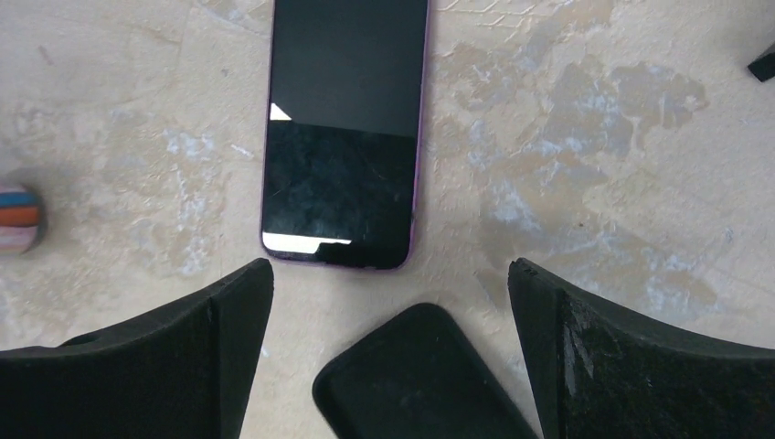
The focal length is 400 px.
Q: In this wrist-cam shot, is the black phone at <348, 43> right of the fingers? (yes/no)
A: no
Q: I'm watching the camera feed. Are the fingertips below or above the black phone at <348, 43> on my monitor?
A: below
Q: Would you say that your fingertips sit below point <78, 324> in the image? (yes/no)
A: no
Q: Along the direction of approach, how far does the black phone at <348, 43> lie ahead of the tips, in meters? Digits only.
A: 0.094
